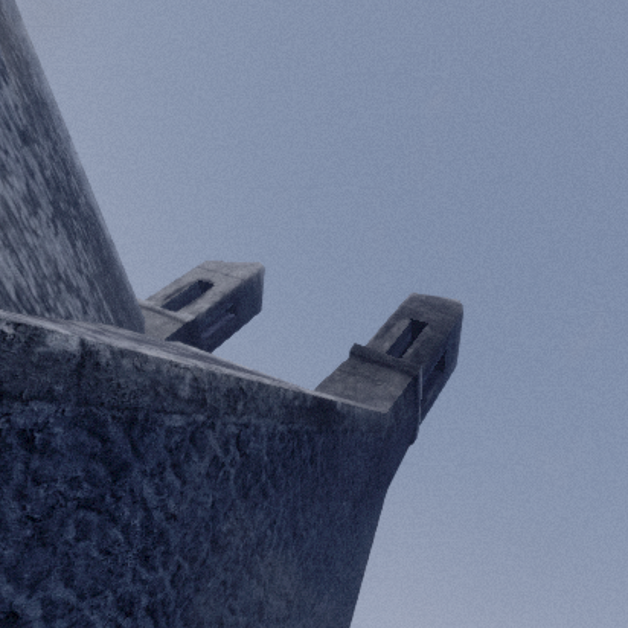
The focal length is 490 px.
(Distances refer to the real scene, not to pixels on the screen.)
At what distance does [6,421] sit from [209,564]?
96.4 inches

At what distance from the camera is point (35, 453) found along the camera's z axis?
233 cm

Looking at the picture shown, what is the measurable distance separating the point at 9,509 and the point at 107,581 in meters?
1.01

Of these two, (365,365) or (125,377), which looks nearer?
(125,377)

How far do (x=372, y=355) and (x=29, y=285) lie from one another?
5210 millimetres

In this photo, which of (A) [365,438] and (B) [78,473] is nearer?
(B) [78,473]

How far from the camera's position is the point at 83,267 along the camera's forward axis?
7807mm

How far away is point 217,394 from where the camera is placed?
136 inches

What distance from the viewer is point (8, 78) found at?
280 inches

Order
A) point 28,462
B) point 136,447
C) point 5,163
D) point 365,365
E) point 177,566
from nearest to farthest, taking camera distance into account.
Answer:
point 28,462 < point 136,447 < point 177,566 < point 5,163 < point 365,365

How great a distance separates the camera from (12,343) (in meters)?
2.19

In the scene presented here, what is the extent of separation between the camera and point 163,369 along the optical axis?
3.01 m

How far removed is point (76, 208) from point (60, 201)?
3.11 ft

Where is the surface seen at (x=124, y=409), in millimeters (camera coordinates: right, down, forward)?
(-1025, 543, 2716)

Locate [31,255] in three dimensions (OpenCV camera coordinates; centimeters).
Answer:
(-316, -59, 597)

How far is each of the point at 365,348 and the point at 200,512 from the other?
5603mm

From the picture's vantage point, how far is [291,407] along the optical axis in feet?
14.7

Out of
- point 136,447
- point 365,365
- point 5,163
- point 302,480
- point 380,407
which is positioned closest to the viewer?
point 136,447

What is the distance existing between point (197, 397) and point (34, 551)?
121 cm

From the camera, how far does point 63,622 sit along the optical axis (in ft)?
8.94

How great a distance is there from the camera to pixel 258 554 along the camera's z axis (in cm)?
469

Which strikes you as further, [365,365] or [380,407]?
[365,365]

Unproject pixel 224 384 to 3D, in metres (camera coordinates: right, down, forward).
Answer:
(-0.63, 0.54, 3.56)
